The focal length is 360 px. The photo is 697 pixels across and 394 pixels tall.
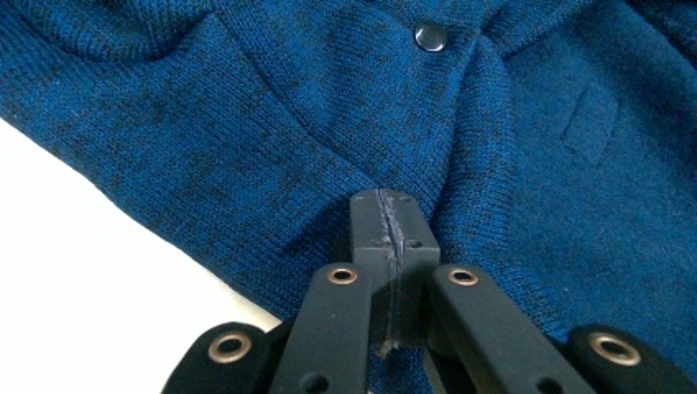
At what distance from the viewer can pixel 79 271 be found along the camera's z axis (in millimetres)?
108

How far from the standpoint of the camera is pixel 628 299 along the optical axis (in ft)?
0.42

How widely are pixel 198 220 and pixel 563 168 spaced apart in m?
0.14

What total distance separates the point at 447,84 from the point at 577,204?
7.0cm

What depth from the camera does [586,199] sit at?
0.455 feet

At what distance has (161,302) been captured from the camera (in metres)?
0.11

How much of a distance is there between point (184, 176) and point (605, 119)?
6.56 inches

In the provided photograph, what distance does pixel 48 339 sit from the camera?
103mm

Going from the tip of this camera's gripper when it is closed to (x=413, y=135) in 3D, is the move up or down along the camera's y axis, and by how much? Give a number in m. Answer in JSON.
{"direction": "up", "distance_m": 0.027}

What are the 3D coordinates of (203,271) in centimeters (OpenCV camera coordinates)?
(-4.7, 2.4, 11.5)

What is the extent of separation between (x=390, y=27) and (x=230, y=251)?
96 millimetres

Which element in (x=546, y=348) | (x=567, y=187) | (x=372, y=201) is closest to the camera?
(x=546, y=348)

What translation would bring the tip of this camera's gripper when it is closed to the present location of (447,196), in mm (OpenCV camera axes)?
(20, -8, -7)

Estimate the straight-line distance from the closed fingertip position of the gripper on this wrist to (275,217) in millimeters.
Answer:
33

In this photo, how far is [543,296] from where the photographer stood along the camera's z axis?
99 millimetres

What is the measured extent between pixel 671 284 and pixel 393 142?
11.9cm

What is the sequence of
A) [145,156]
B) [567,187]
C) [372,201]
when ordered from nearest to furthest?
[372,201] < [145,156] < [567,187]

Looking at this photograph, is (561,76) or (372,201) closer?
(372,201)

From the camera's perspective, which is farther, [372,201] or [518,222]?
[518,222]

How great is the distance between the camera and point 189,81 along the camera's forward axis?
0.12 m

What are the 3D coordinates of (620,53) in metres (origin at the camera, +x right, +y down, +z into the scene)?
(0.122, -0.065, 0.159)

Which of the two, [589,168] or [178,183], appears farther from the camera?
[589,168]

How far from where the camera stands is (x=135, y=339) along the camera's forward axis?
10.6 centimetres

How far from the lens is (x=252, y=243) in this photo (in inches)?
4.43

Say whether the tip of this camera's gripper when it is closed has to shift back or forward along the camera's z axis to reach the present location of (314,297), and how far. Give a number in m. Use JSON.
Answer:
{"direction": "back", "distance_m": 0.048}

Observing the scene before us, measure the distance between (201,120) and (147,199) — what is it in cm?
3.1

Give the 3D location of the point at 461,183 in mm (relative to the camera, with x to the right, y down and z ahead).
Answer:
(34, -4, 107)
